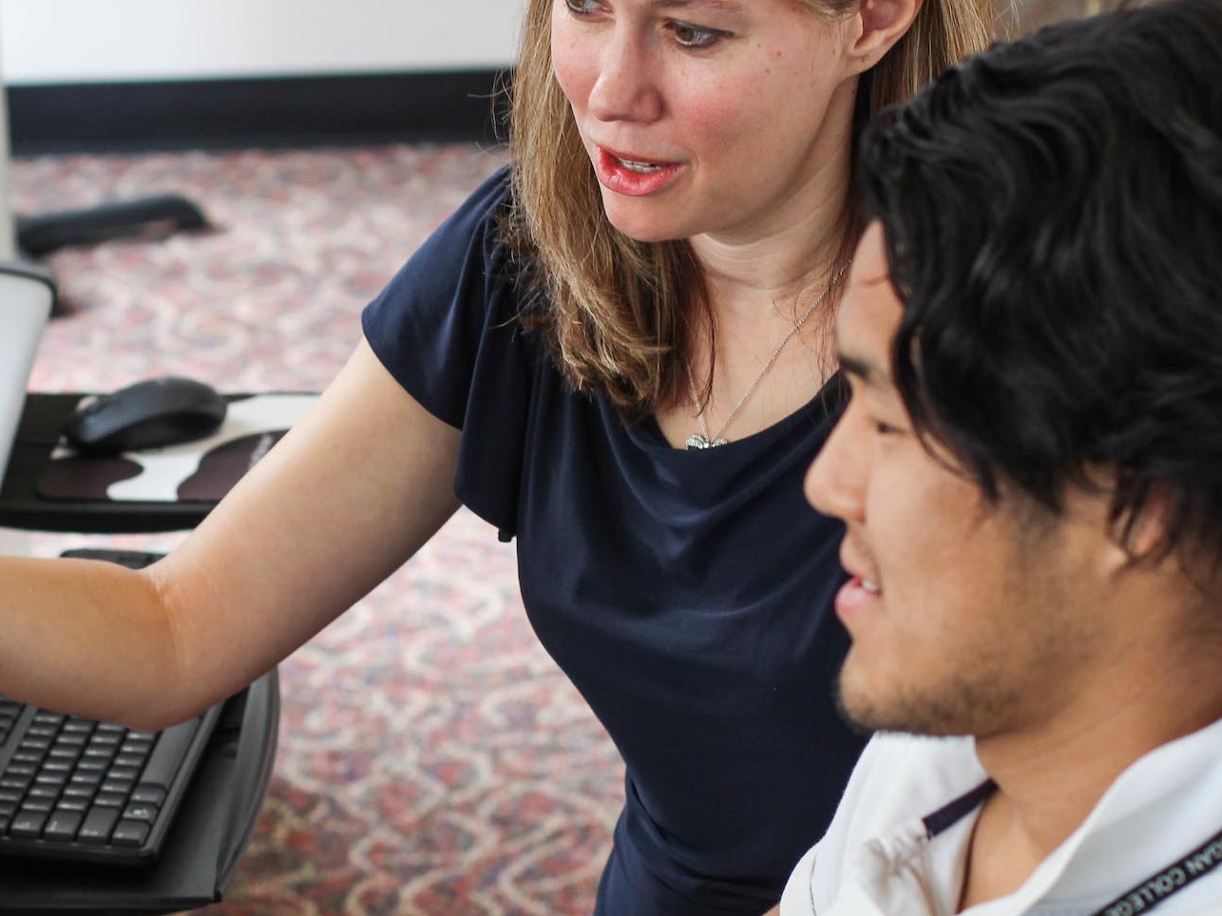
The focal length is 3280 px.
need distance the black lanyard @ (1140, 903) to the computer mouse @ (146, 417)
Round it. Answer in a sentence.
The Euclidean distance from the black lanyard @ (1140, 903) to the computer mouse @ (146, 417) measures 3 ft.
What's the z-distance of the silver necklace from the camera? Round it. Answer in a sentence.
The silver necklace has a depth from the camera of 6 ft.
